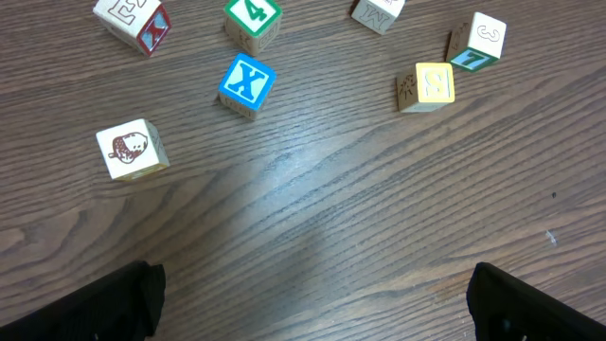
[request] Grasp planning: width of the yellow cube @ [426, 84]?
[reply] ~4.2 centimetres
